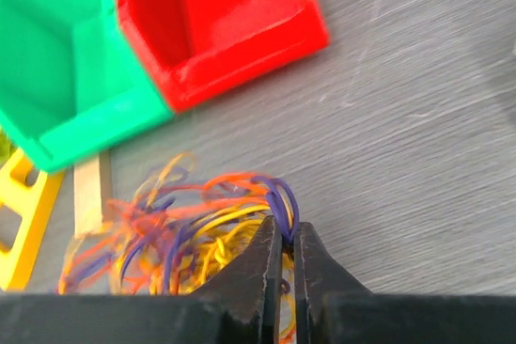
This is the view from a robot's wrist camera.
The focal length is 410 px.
[request] Turning the camera which way, right or left, would succeed in moving the green bin seen at <69, 96> toward the centre of the frame?
[A] right [B] left
[reply] B
[request] To slide the small tan wooden block seen at <93, 169> toward the centre of the photo, which side of it should I push, right or left?
[A] left [B] right
[reply] A
